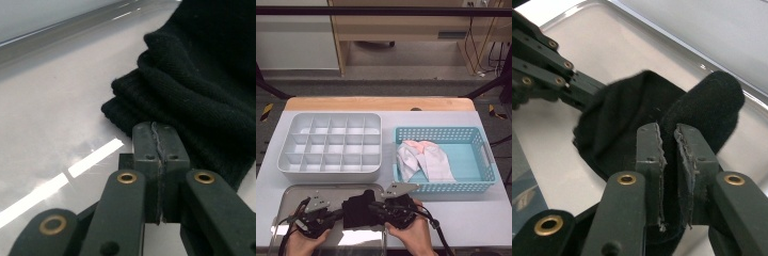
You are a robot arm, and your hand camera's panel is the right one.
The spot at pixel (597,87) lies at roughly 18.8 centimeters from the camera.
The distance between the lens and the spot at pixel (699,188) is 7.2 centimeters.
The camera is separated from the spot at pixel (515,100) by 16.2 centimeters.
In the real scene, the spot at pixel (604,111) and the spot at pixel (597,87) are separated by 3.9 centimeters, point to point.
